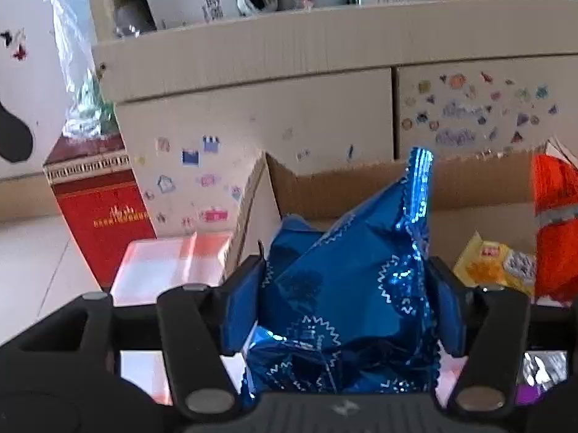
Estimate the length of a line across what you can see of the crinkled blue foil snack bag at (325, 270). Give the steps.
True size ≈ 4.8 cm
Edge pixels: (265, 272), (423, 269)
Apparent size = sqrt((423 - 265)^2 + (272 - 269)^2) = 158 px
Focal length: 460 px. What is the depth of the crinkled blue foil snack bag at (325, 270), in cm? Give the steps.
Depth = focal length * true size / apparent size = 460 * 4.8 / 158 = 14.0 cm
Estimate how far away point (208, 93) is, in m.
0.399
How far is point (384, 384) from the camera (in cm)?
11.5
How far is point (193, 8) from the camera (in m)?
0.383
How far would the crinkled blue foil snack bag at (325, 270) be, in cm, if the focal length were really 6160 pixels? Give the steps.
Depth = focal length * true size / apparent size = 6160 * 4.8 / 158 = 187.1 cm
